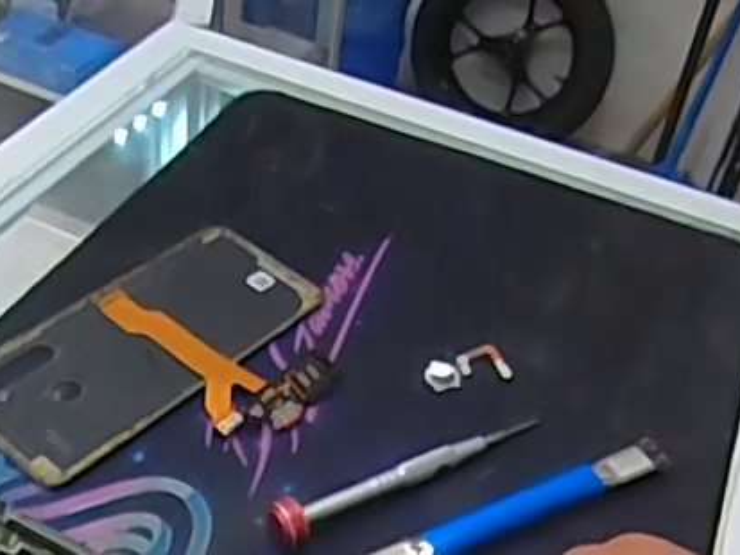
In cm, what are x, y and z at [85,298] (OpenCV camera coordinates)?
(-12.3, 0.9, 44.4)

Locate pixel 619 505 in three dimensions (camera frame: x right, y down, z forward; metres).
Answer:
(0.095, 0.087, 0.397)

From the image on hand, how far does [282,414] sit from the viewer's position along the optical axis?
406mm

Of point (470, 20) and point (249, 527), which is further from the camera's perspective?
point (470, 20)

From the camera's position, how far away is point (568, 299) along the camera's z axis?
49.1cm

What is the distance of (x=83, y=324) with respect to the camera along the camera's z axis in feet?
1.422

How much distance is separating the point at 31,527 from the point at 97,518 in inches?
7.29

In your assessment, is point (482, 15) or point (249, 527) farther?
point (482, 15)

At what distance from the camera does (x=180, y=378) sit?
416mm

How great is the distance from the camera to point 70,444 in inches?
15.17

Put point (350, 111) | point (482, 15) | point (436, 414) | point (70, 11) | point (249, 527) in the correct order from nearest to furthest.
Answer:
point (249, 527) < point (436, 414) < point (350, 111) < point (70, 11) < point (482, 15)

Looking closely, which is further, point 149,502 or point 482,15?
point 482,15

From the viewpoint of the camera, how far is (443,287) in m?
0.481

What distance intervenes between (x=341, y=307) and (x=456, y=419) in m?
0.078

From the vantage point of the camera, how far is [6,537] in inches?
7.21

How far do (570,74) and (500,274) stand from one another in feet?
6.815

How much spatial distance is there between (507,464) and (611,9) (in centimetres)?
219.8

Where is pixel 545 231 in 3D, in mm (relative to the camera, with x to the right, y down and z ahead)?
(89, -23, 526)

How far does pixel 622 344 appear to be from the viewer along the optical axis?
0.472 m

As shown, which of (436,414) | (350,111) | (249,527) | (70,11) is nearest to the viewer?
(249,527)

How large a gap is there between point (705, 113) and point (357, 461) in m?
2.033

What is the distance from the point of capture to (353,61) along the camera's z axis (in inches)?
97.97

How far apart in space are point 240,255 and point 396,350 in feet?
0.295
